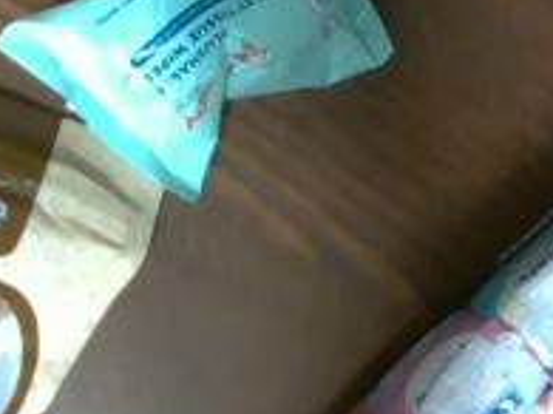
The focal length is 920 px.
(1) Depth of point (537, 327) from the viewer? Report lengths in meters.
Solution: 0.311 m
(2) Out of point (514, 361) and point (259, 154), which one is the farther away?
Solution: Point (259, 154)
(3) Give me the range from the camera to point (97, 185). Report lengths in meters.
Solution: 0.346 m
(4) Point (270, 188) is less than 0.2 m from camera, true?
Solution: No
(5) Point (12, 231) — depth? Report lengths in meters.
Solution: 0.321 m
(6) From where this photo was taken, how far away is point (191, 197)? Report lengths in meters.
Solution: 0.342 m
